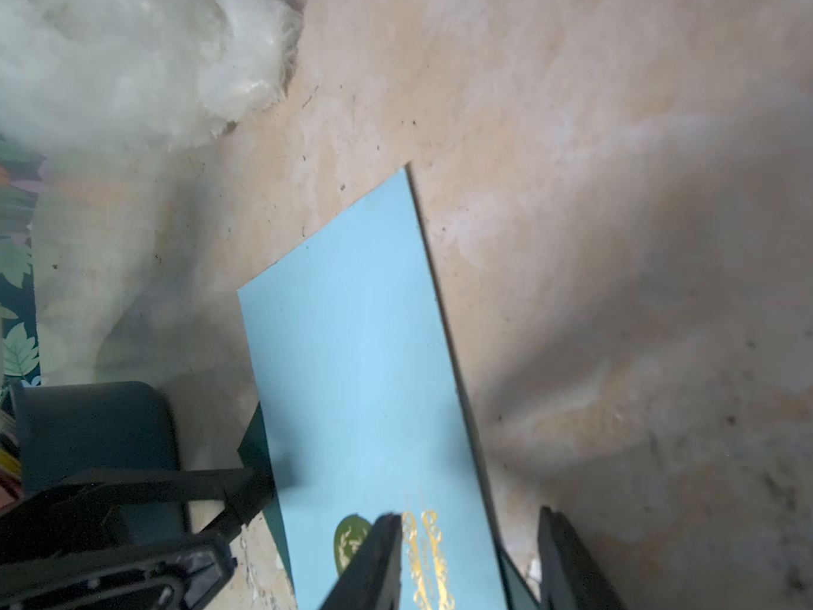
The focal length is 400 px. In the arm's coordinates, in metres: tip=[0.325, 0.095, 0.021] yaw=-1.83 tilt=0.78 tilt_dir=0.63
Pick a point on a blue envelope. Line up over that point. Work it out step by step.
Blue envelope: pixel (365, 365)
Going straight down, the gripper lands at: (495, 510)
Offset right in the image: about -0.052 m
Offset up in the image: about 0.033 m
Image right, in the arm's axes = (cos(yaw), sin(yaw)) = (cos(-1.83), sin(-1.83)) = (-0.256, -0.967)
Image up, in the arm's axes = (-sin(yaw), cos(yaw)) = (0.967, -0.256)
Move = offset right * image right + offset up * image up = -0.052 * (-0.256, -0.967) + 0.033 * (0.967, -0.256) = (0.045, 0.042) m
Goal = tip + move = (0.325, 0.095) + (0.045, 0.042) = (0.370, 0.137) m
Length of the move = sqrt(0.045^2 + 0.042^2) = 0.062 m
Lined up already (within 0.02 m)? 0.062 >= 0.02, so no
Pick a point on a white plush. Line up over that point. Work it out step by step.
White plush: pixel (89, 44)
Going straight down, the gripper lands at: (495, 510)
Offset right in the image: about -0.125 m
Offset up in the image: about 0.135 m
Image right, in the arm's axes = (cos(yaw), sin(yaw)) = (cos(-1.83), sin(-1.83)) = (-0.256, -0.967)
Image up, in the arm's axes = (-sin(yaw), cos(yaw)) = (0.967, -0.256)
Move = offset right * image right + offset up * image up = -0.125 * (-0.256, -0.967) + 0.135 * (0.967, -0.256) = (0.163, 0.086) m
Goal = tip + move = (0.325, 0.095) + (0.163, 0.086) = (0.488, 0.181) m
Length of the move = sqrt(0.163^2 + 0.086^2) = 0.184 m
Lined up already (within 0.02 m)? 0.184 >= 0.02, so no
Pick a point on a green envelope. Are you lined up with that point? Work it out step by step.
Green envelope: pixel (518, 585)
Going straight down, the gripper lands at: (495, 510)
Offset right in the image: about 0.007 m
Offset up in the image: about -0.016 m
Image right, in the arm's axes = (cos(yaw), sin(yaw)) = (cos(-1.83), sin(-1.83)) = (-0.256, -0.967)
Image up, in the arm's axes = (-sin(yaw), cos(yaw)) = (0.967, -0.256)
Move = offset right * image right + offset up * image up = 0.007 * (-0.256, -0.967) + (-0.016) * (0.967, -0.256) = (-0.017, -0.003) m
Goal = tip + move = (0.325, 0.095) + (-0.017, -0.003) = (0.308, 0.092) m
Length of the move = sqrt((-0.017)^2 + (-0.003)^2) = 0.017 m
Lined up (within 0.02 m)? 0.017 < 0.02, so yes
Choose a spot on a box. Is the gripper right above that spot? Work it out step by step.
Box: pixel (102, 426)
Going straight down, the gripper lands at: (495, 510)
Offset right in the image: about -0.228 m
Offset up in the image: about -0.009 m, ignoring height (the point only appears above the landing spot because of the viewpoint)
Image right, in the arm's axes = (cos(yaw), sin(yaw)) = (cos(-1.83), sin(-1.83)) = (-0.256, -0.967)
Image up, in the arm's axes = (-sin(yaw), cos(yaw)) = (0.967, -0.256)
Move = offset right * image right + offset up * image up = -0.228 * (-0.256, -0.967) + (-0.009) * (0.967, -0.256) = (0.050, 0.223) m
Goal = tip + move = (0.325, 0.095) + (0.050, 0.223) = (0.375, 0.318) m
Length of the move = sqrt(0.050^2 + 0.223^2) = 0.229 m
Lined up (within 0.02 m)? 0.229 >= 0.02, so no
